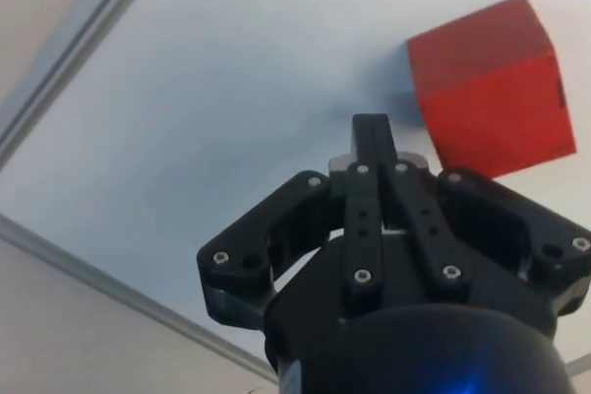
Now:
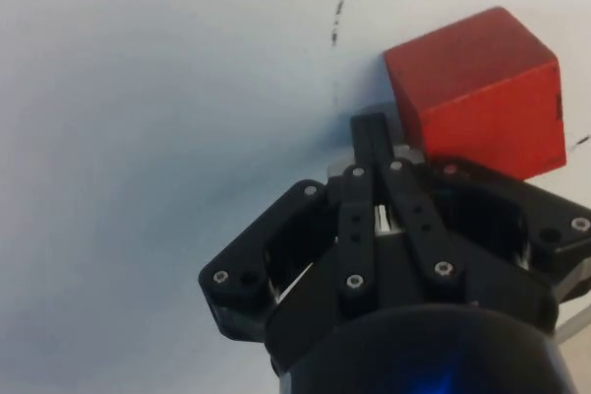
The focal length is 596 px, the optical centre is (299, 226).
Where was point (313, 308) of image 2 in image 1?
moved
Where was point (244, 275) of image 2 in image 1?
moved
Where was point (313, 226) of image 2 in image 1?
moved
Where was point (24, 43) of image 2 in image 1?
out of view
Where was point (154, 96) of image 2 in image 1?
out of view
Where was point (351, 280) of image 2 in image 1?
moved
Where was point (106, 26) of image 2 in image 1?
out of view
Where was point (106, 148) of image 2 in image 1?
out of view
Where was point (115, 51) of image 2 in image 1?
out of view
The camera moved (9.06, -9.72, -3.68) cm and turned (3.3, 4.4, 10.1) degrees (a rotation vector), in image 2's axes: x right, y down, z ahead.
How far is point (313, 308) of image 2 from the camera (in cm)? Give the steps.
Match in image 1: it moved, so can't triangulate
Depth by eye ~ 13.9 cm
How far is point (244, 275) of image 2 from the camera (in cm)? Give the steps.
Match in image 1: it moved, so can't triangulate
Depth by eye ~ 15.8 cm
